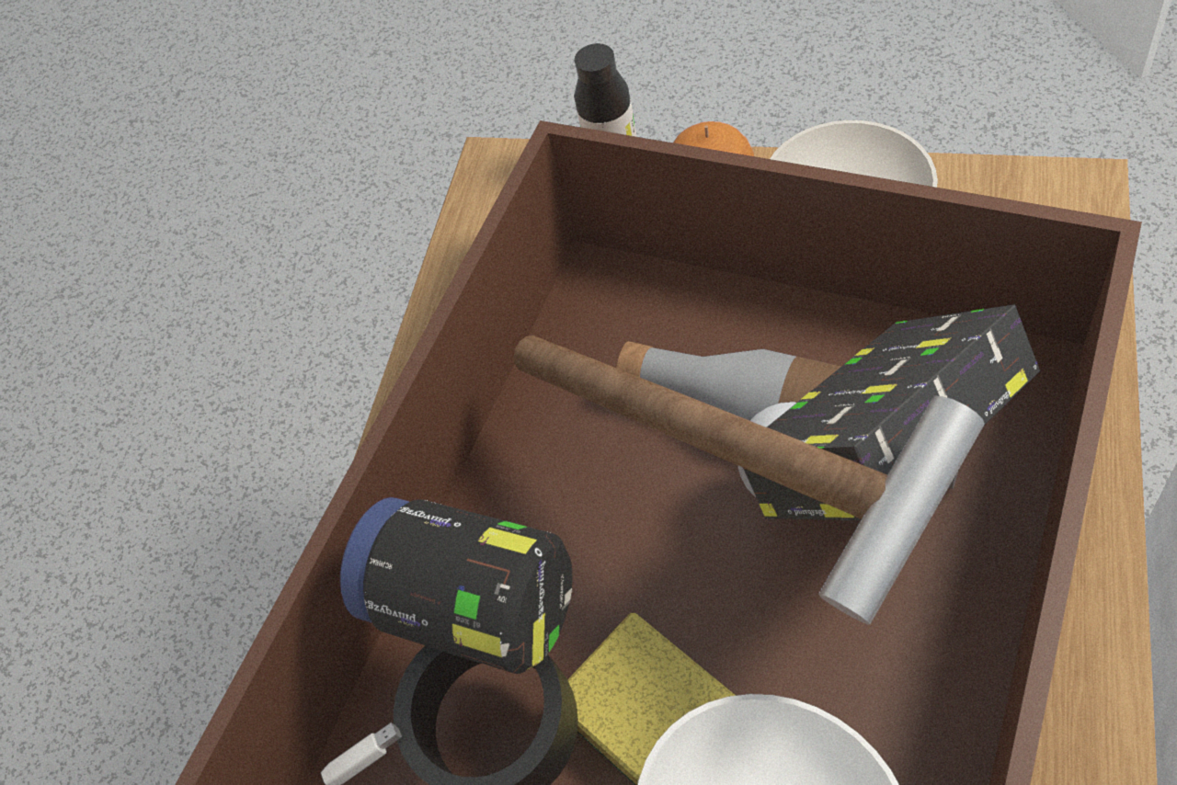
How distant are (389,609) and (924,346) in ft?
1.083

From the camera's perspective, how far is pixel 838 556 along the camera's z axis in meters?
0.747

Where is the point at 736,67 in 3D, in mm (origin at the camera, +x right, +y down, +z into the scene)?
(249, -549, 1994)

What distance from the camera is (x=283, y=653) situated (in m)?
0.660

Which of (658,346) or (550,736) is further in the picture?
(658,346)

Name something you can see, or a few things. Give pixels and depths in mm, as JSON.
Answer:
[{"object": "jar", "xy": [458, 582], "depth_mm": 605}]

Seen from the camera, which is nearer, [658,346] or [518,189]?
[518,189]

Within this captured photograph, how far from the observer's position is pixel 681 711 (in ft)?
2.226

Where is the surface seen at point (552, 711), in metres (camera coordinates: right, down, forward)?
(-0.020, 0.174, 0.642)

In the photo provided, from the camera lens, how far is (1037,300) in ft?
2.573

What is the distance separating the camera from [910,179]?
0.890 m

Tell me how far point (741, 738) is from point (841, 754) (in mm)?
51

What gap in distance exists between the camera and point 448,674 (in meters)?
0.695

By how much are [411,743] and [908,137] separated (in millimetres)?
567

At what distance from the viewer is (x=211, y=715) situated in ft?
4.911

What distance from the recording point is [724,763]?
60.5 centimetres

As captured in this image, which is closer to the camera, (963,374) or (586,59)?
(963,374)

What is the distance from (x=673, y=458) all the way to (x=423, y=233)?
1179 millimetres
